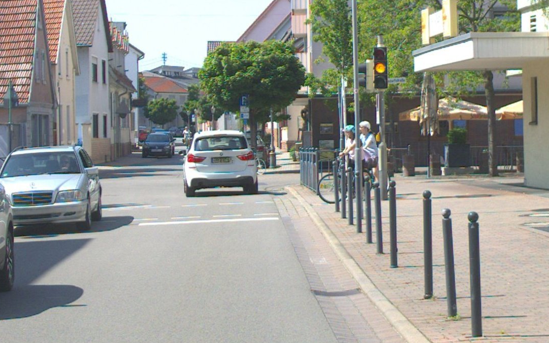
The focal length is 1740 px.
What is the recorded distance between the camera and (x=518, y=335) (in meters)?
13.3

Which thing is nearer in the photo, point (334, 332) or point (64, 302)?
point (334, 332)

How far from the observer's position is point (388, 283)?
1855cm

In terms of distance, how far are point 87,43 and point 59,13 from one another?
26.9 feet

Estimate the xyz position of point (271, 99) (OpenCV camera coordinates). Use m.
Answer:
(-0.11, -2.66, 64.90)

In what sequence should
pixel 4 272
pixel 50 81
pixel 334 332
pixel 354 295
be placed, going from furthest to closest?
pixel 50 81 > pixel 354 295 > pixel 4 272 > pixel 334 332

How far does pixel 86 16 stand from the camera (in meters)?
76.3

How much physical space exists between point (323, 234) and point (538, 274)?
8.52 m

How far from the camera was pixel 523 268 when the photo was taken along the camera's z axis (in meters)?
19.5

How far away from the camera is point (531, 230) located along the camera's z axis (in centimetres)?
2541

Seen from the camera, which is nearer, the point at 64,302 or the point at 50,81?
the point at 64,302

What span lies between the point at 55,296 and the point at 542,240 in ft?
26.5

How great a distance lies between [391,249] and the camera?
899 inches

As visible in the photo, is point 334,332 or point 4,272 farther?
point 4,272

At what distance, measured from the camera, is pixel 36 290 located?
18087mm

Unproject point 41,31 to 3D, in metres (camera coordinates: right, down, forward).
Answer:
(-8.96, -5.36, 67.00)

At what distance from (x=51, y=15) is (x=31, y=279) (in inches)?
1941

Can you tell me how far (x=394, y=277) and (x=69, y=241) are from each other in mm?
9094

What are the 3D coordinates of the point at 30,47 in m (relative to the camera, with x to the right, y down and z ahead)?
(-9.39, -4.72, 66.80)

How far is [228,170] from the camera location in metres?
42.1

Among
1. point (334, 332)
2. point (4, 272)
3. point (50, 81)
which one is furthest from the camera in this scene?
point (50, 81)

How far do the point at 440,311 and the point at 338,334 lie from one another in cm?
162

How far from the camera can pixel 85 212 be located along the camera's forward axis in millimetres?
29188
